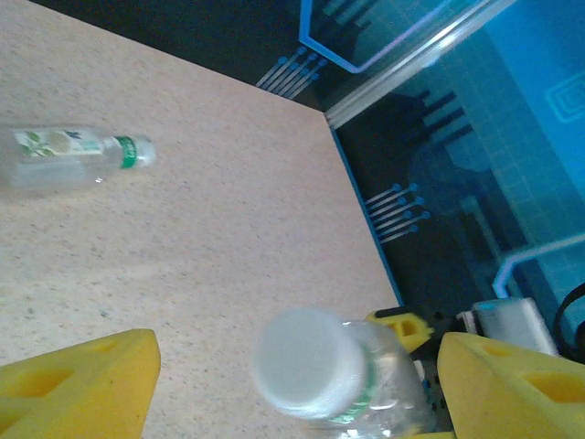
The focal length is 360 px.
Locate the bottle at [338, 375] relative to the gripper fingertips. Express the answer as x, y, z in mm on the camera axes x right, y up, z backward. (15, -21, -31)
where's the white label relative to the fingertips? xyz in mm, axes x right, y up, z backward (-244, 107, -243)
